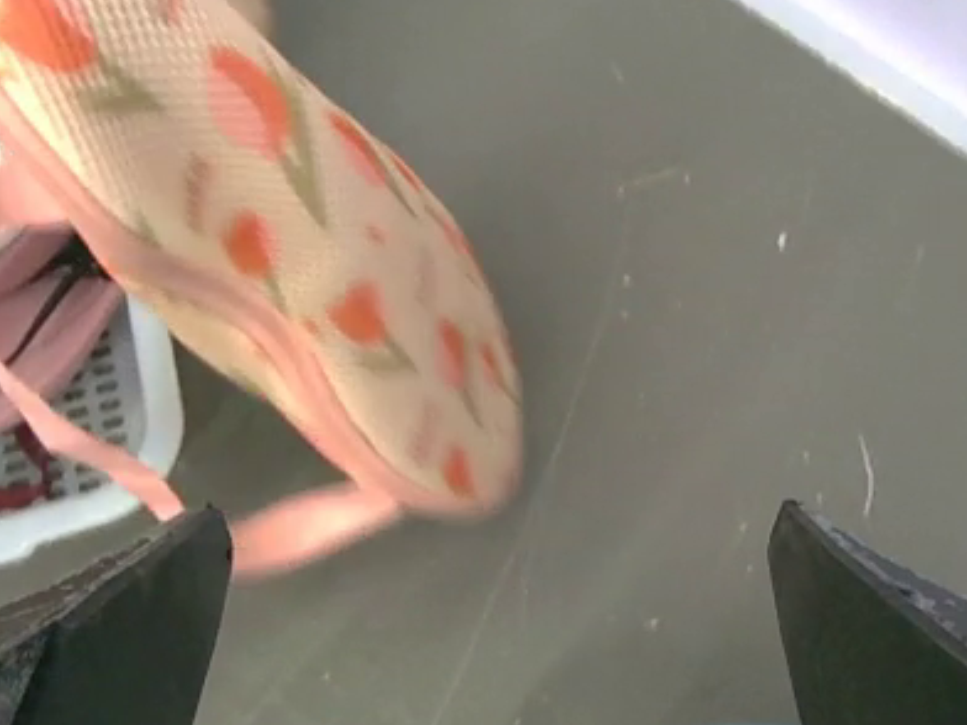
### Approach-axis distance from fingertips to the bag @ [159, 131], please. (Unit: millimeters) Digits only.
124

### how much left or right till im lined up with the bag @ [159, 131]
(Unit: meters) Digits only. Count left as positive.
0.086

